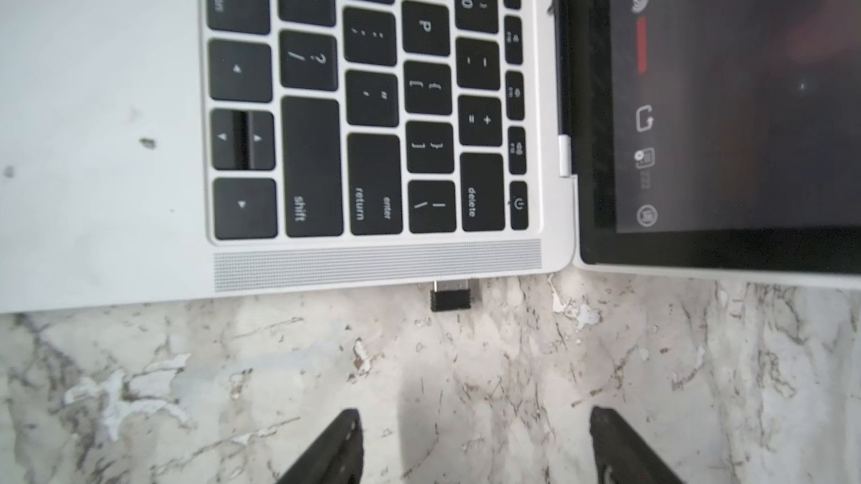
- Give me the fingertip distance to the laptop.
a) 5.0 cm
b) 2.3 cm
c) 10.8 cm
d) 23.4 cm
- c) 10.8 cm
